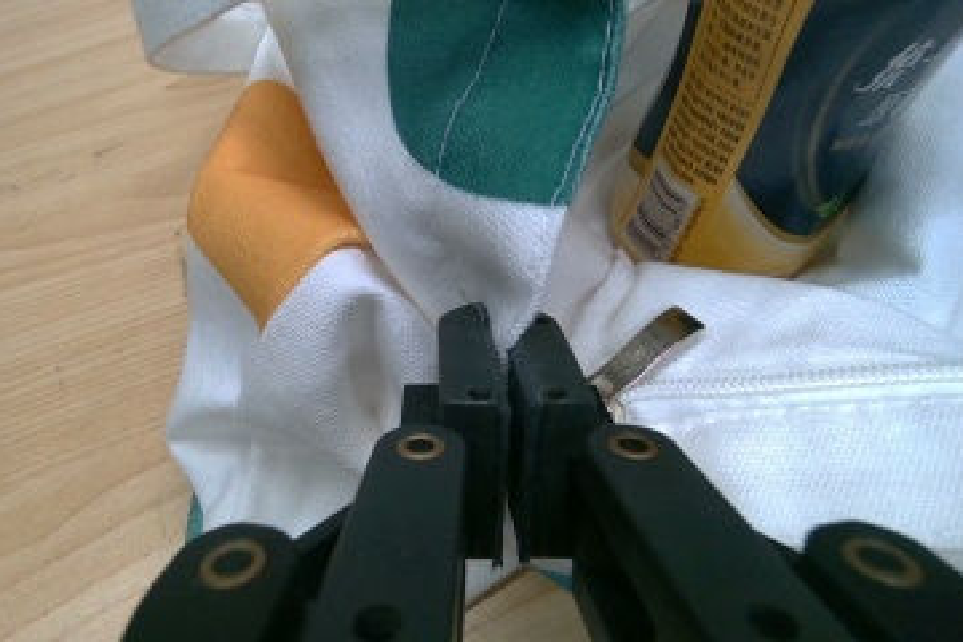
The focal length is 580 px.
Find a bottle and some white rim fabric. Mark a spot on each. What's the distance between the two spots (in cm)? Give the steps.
Bottle: pixel (750, 148), depth ~ 12.5 cm
White rim fabric: pixel (522, 287), depth ~ 9.5 cm
Offset across the image ~ 6.3 cm
Depth offset = 12.5 - 9.5 = 3.0 cm
Distance = sqrt(offset across the image**2 + depth offset**2) = sqrt(6.3**2 + 3.0**2) = 7.0 cm
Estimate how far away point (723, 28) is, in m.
0.112
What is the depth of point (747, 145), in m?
0.125
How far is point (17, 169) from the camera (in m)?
0.225
